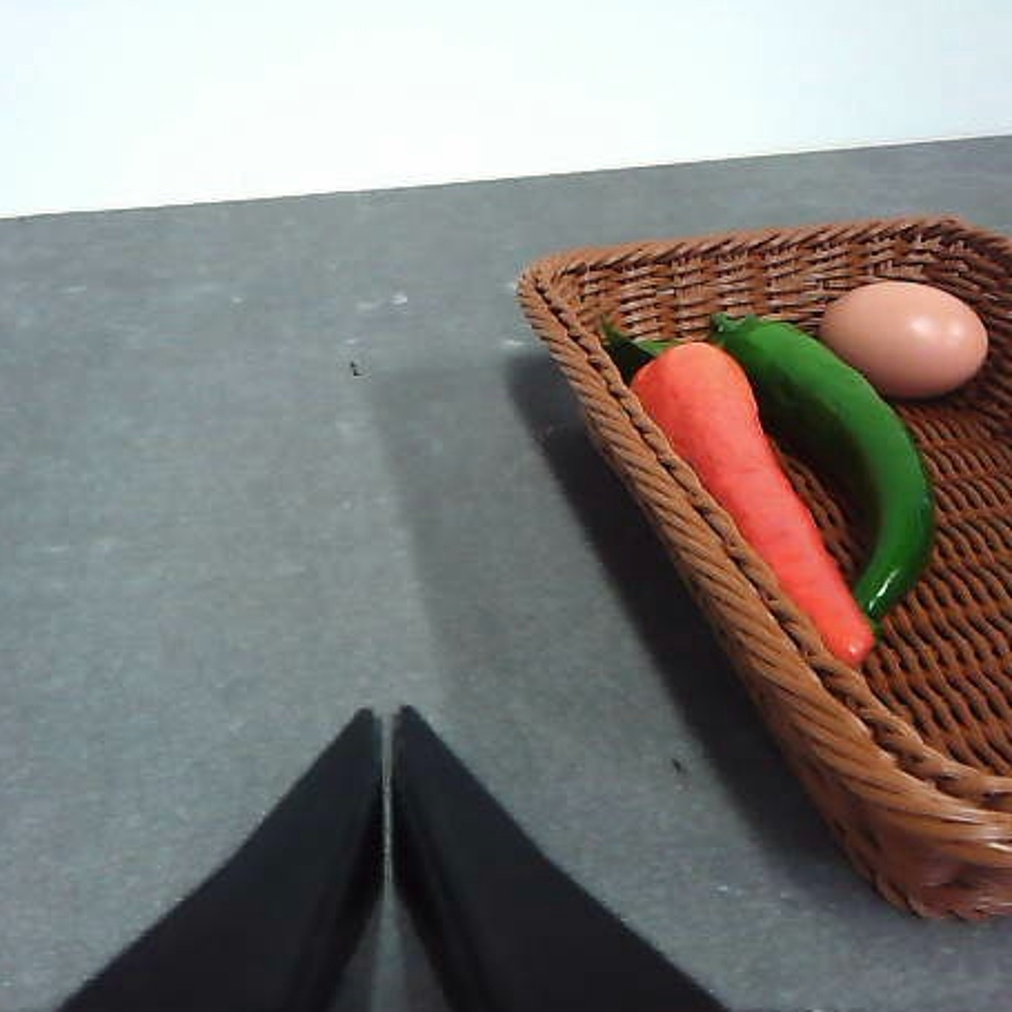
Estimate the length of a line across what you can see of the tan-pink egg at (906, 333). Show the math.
Actual size ≈ 5.2 cm
Endpoints: (856, 289), (962, 381)
Size in pixels = √((962 - 856)² + (381 - 289)²) = 140 px
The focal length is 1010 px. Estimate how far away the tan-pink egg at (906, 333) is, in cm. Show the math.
Depth = focal length · actual size / size in pixels = 1010 · 5.2 / 140 = 37.5 cm
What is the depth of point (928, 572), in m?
0.31
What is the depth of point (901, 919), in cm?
22.9
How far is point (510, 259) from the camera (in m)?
0.59
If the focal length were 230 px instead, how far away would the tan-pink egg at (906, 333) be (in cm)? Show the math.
Depth = focal length · actual size / size in pixels = 230 · 5.2 / 140 = 8.5 cm
